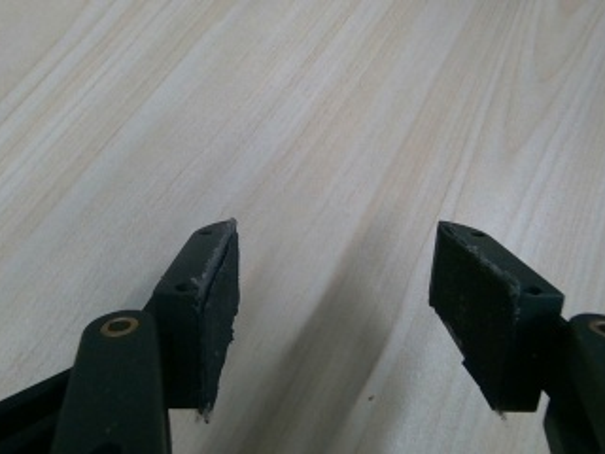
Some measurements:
Point 218,282 appears at a camera distance of 7.6 centimetres.
Point 363,167 appears at a camera distance of 14.1 centimetres.
Point 70,261 appears at a camera distance of 11.8 centimetres.
